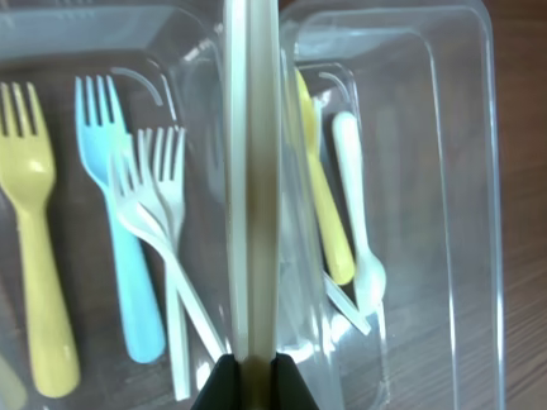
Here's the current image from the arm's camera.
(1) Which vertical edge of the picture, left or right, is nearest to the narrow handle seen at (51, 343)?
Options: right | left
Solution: left
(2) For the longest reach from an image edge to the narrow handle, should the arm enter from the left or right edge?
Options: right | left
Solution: right
